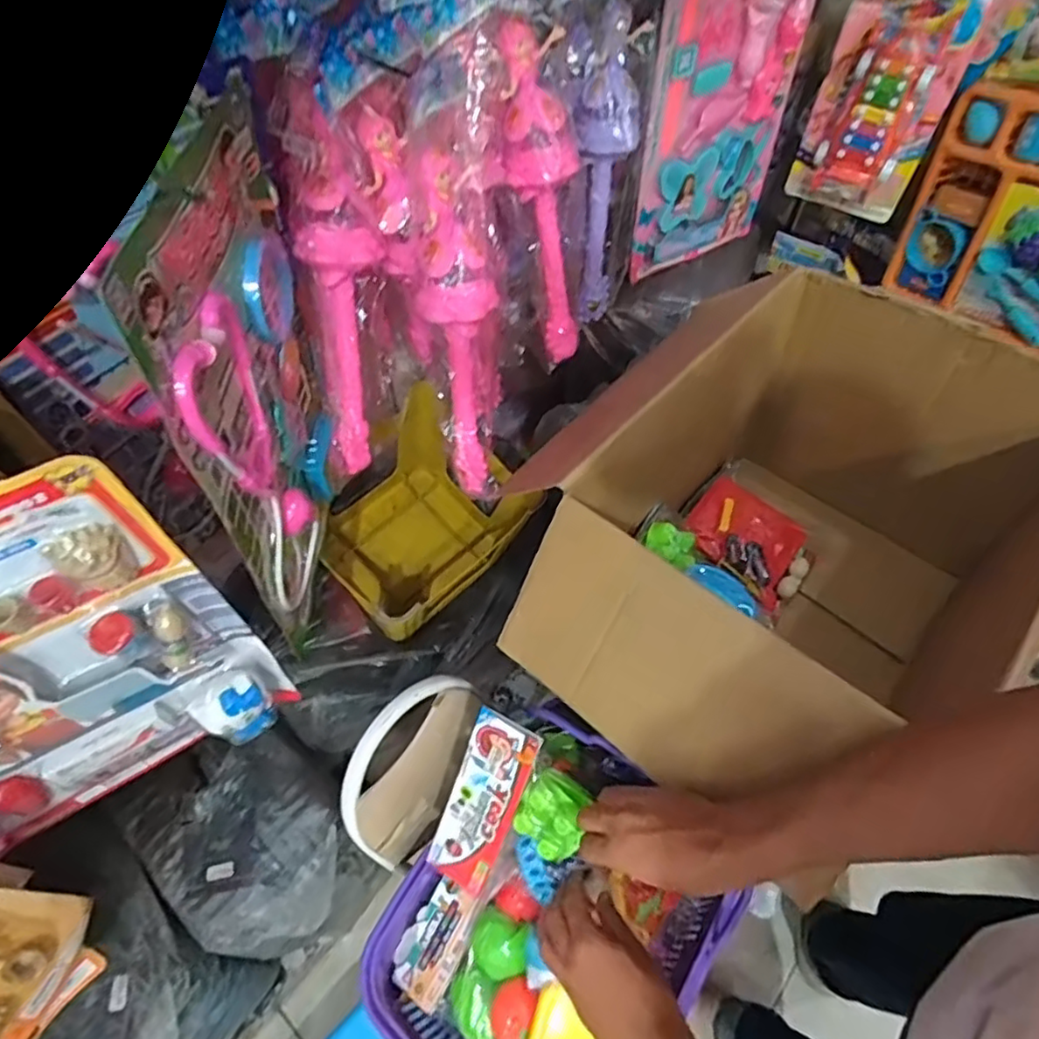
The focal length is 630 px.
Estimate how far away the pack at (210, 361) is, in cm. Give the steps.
Edges: (194, 135), (300, 642)
Actual span ≈ 45.5 cm
Span in pixels = √((300 - 194)² + (642 - 135)²) = 518 px
Distance from the camera = focal length × actual span / span in pixels = 630 × 45.5 / 518 = 55.3 cm
